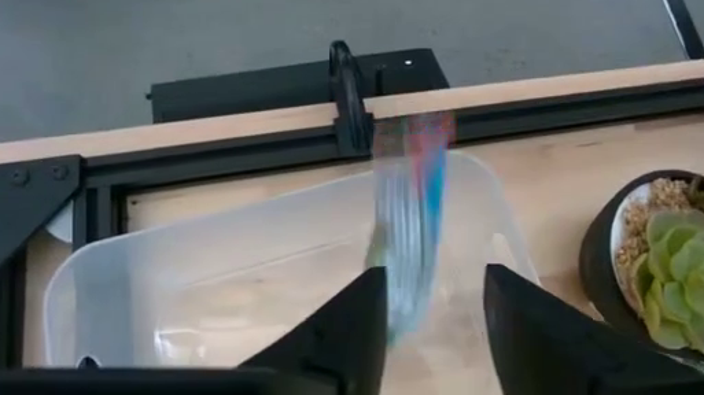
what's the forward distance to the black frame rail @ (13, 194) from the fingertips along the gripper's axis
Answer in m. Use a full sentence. Along the tool axis, the black frame rail @ (13, 194) sits beyond the tool tip by 0.137 metres.
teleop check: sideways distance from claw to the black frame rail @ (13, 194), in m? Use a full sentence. Compared with the fingertips, the black frame rail @ (13, 194) sits off to the side by 0.226 metres left.
